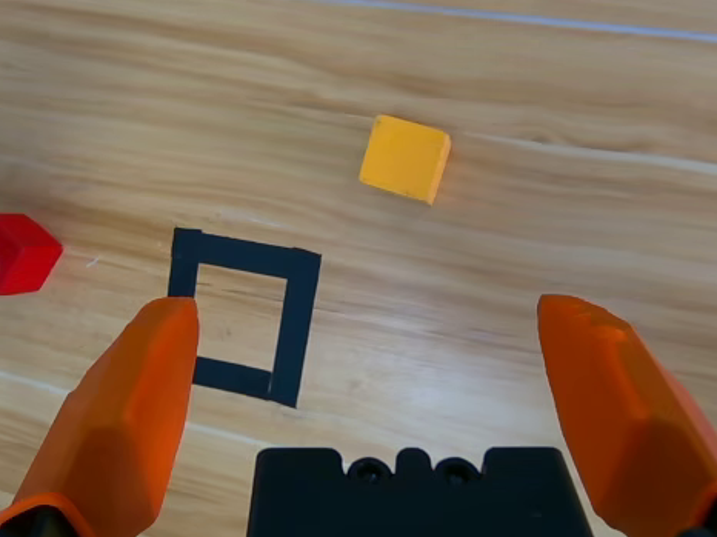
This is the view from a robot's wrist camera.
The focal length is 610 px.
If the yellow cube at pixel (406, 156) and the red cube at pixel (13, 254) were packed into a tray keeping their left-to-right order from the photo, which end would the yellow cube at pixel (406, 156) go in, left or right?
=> right
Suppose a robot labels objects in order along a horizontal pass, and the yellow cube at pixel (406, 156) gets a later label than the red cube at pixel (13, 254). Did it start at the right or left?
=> left
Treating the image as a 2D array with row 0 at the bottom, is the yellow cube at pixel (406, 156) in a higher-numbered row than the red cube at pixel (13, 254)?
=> yes
